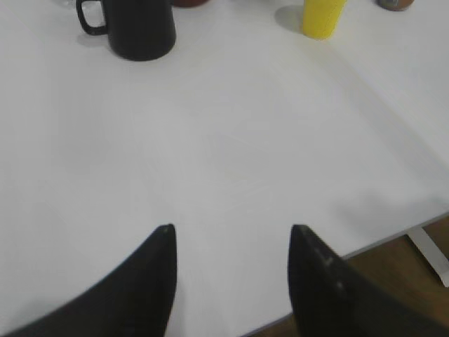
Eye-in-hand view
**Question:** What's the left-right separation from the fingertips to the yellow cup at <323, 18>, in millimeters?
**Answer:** right by 126mm

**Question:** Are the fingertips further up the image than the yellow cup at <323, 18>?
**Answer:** no

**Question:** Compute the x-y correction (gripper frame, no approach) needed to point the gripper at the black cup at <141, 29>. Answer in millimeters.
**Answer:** left by 106mm and up by 66mm

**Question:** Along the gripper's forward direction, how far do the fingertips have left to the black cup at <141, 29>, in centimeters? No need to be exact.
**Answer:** around 35cm

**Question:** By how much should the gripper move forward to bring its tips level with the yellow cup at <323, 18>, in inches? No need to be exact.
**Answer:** around 16in

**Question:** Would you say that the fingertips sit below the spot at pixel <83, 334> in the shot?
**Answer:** no

